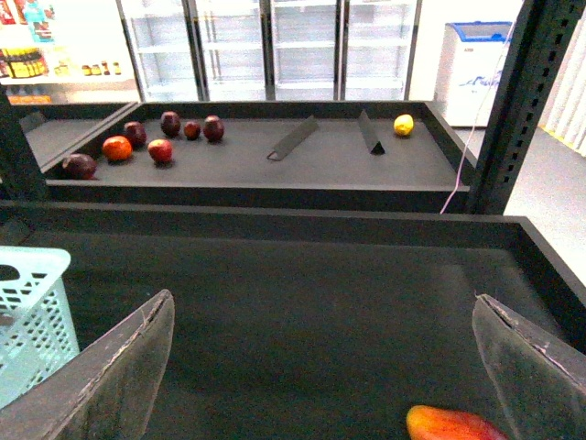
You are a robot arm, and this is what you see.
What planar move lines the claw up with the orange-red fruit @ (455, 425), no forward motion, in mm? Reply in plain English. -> For a straight-on approach to the orange-red fruit @ (455, 425), shift the end effector 185mm right and 353mm down.
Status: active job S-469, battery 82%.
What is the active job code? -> S-469
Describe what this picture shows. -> A mostly empty dark produce display in a shop, with a few pieces of fruit, a perforated basket on the left, gripper fingers at the lower sides and glass-fronted cabinets behind.
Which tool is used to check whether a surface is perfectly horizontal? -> A spirit level
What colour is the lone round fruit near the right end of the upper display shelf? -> Yellow
